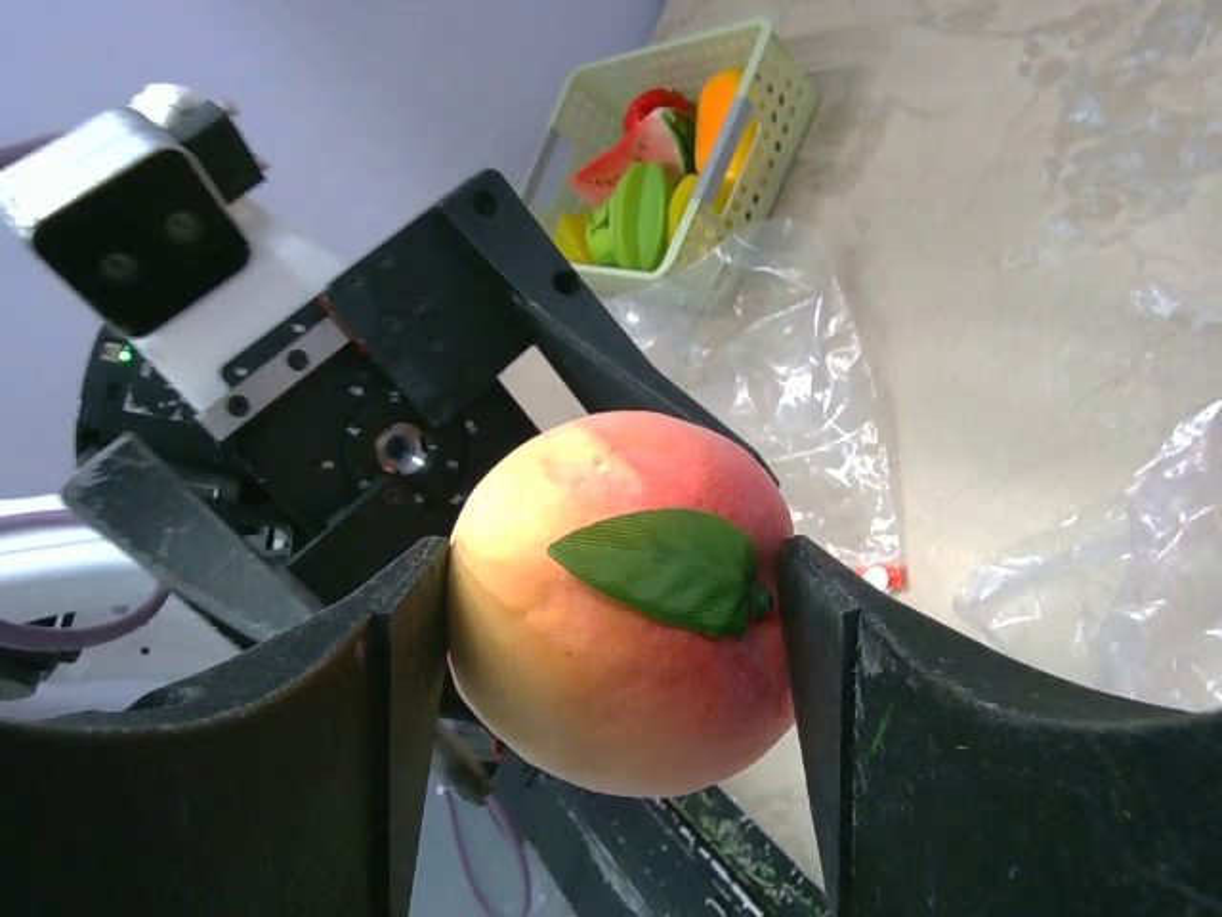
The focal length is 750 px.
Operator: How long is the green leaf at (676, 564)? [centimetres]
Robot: 3.2 cm.
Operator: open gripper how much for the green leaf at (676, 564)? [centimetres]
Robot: Close to 1.8 cm.
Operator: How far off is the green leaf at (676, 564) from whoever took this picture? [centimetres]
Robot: Depth: 12.5 cm.
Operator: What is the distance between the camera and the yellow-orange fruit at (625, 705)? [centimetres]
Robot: About 12.4 cm from the camera.
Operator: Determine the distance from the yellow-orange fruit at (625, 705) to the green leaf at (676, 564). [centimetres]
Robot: It's about 2.5 cm.
